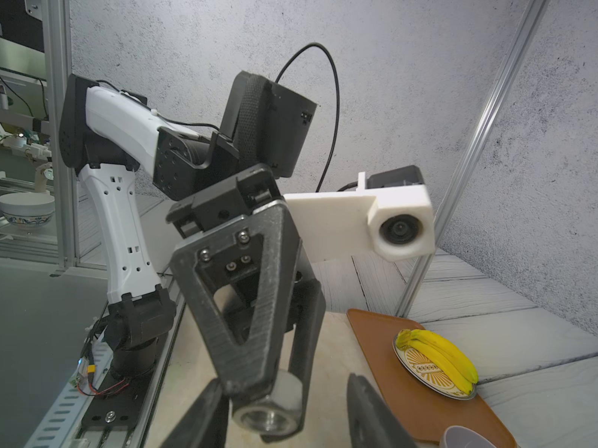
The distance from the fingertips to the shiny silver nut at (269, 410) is 1.3cm.
